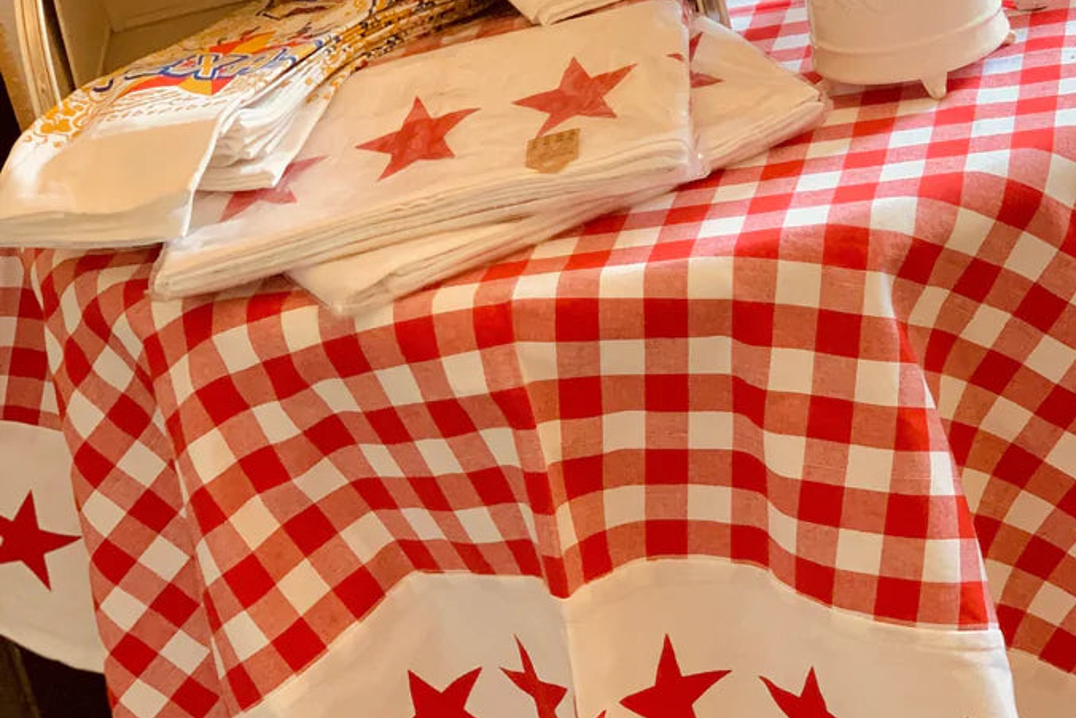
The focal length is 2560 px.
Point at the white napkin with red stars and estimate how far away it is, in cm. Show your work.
Pixel: (462, 147)
Edges: (156, 266), (685, 67)
Size in the image = sqrt((685 - 156)**2 + (266 - 67)**2) = 565 px
True size ~ 27.6 cm
Depth = focal length * true size / size in the image = 2560 * 27.6 / 565 = 125.1 cm
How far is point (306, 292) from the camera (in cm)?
122.5
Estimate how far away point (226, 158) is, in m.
1.25
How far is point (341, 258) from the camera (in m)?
1.21
